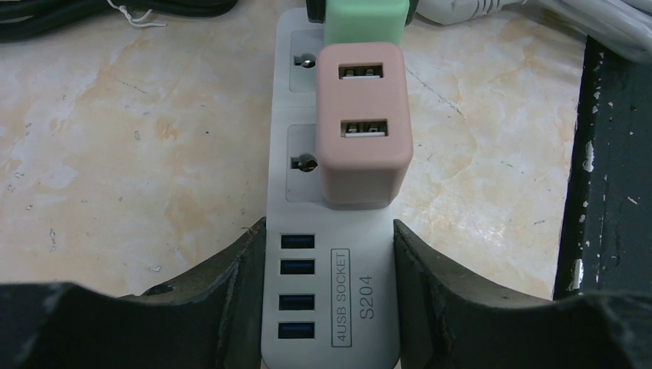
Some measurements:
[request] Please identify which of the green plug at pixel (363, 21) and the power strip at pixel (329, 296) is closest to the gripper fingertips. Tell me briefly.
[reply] The power strip is nearer.
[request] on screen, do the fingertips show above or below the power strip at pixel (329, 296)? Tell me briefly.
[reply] In the camera image, the fingertips are above the power strip at pixel (329, 296).
